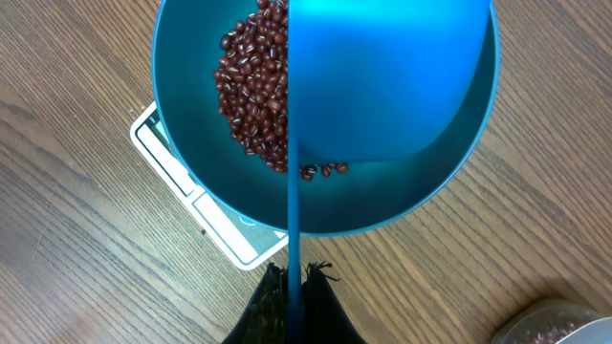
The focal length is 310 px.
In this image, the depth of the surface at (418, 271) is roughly 0.256 m.
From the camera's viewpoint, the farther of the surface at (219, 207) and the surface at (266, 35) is the surface at (219, 207).
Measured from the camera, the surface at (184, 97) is 0.175 m away.
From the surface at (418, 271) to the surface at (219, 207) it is 0.171 m.
